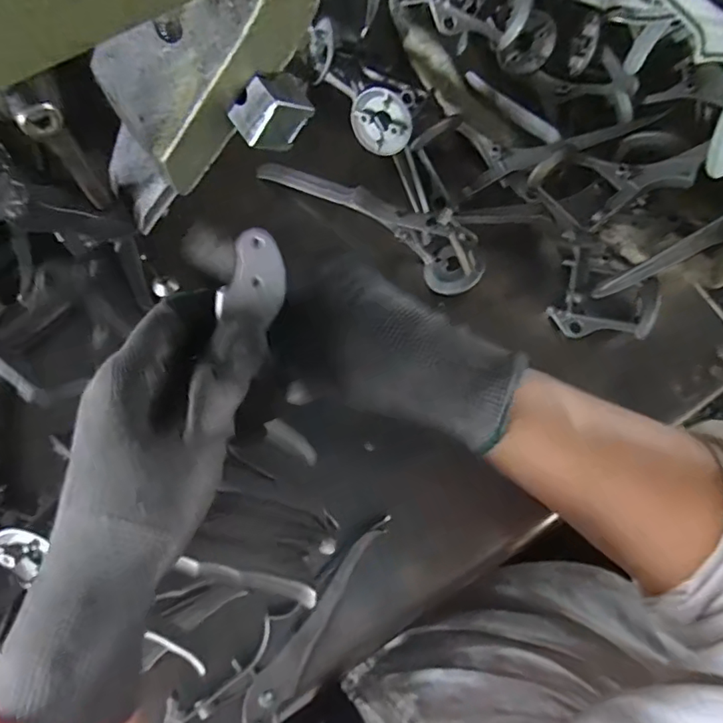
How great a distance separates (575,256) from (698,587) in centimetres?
23.2

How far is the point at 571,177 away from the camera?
1.296 feet

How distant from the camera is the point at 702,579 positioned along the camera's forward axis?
24.1 cm

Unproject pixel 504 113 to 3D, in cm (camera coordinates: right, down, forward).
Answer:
(10.8, -18.9, 40.3)

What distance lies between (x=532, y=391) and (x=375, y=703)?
235 mm

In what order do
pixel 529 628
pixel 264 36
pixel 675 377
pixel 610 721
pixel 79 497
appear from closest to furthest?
pixel 264 36, pixel 79 497, pixel 610 721, pixel 529 628, pixel 675 377

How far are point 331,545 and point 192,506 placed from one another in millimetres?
154

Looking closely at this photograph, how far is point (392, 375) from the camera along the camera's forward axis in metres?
0.237

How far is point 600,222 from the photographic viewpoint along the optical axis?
35.4 centimetres

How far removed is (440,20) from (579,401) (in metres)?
0.279

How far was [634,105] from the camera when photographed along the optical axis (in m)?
0.396

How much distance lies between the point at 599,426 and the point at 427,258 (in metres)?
0.180

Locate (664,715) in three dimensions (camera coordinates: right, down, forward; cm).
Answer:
(11.4, 13.3, 20.0)

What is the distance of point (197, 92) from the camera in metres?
0.179

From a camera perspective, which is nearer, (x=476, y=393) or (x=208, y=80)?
(x=208, y=80)

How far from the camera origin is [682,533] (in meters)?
0.249

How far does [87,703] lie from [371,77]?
405 mm

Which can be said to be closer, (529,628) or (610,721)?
(610,721)

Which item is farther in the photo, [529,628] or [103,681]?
[529,628]

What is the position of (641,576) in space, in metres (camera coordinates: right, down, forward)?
(0.142, 0.109, 0.268)

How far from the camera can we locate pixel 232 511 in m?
0.326

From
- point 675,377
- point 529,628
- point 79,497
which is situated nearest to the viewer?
point 79,497

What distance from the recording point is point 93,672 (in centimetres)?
18.0
